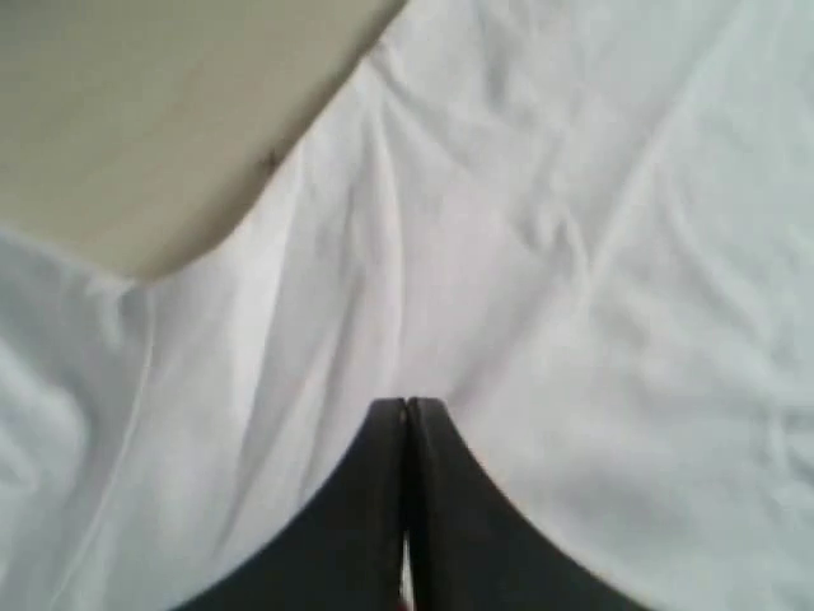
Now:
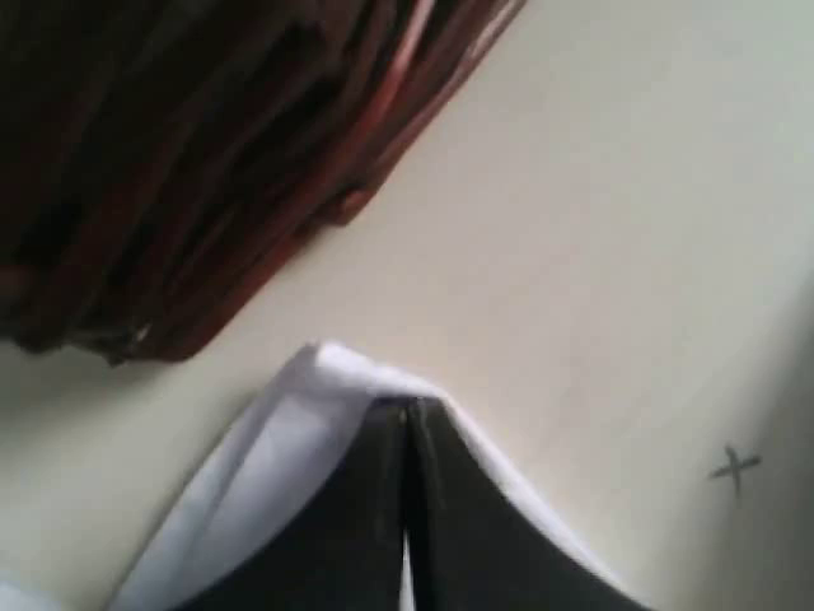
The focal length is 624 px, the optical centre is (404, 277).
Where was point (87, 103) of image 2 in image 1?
out of view
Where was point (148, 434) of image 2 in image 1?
out of view
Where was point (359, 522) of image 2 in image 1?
on the gripper
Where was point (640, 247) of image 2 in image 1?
[241, 39]
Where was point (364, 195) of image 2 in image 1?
out of view
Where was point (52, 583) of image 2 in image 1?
out of view
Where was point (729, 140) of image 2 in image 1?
out of view
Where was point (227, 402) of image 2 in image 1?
out of view
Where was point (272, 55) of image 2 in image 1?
out of view
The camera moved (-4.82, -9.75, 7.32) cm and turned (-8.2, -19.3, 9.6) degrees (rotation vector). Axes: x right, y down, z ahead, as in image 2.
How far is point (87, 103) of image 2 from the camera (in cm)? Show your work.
In image 1: out of view, so can't triangulate
Depth by eye ≈ 6.1 cm
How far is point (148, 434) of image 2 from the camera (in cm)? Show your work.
In image 1: out of view, so can't triangulate
Depth by eye ≈ 13.7 cm
